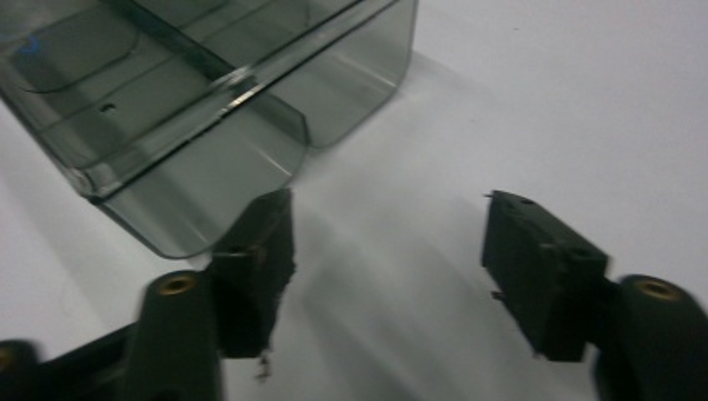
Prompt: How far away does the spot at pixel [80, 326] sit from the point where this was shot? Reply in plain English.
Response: The spot at pixel [80, 326] has a depth from the camera of 11.1 cm.

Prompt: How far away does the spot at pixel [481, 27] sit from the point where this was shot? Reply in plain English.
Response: The spot at pixel [481, 27] has a depth from the camera of 18.9 cm.

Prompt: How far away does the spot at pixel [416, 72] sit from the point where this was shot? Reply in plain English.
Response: The spot at pixel [416, 72] has a depth from the camera of 17.0 cm.

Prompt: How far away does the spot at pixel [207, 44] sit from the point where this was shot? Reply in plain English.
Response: The spot at pixel [207, 44] has a depth from the camera of 18.5 cm.

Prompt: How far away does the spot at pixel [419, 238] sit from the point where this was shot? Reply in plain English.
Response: The spot at pixel [419, 238] has a depth from the camera of 12.3 cm.

